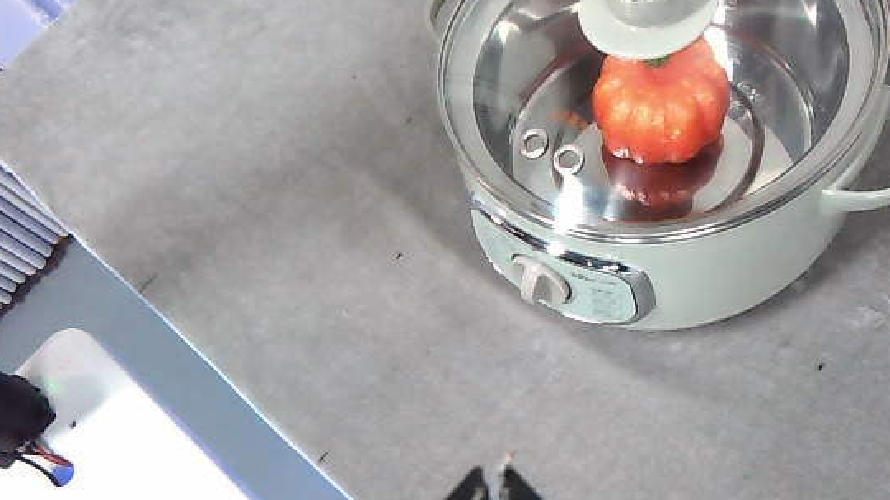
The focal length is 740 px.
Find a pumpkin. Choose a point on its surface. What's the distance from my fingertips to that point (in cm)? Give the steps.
Where the fingertips would meet: at (492, 485), depth ≈ 13.4 cm
Pumpkin: at (663, 101), depth ≈ 43.2 cm
Ahead = object depth - fingertip depth = 43.2 - 13.4 = 29.8 cm
Right of the fingertips ≈ 9.9 cm
Down from the fingertips ≈ -16.6 cm
Distance = √(ahead² + right² + down²) = √(29.8² + 9.9² + (-16.6)²) = 35.5 cm
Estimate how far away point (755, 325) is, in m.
0.478
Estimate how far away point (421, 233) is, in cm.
55.8
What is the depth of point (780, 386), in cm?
46.1
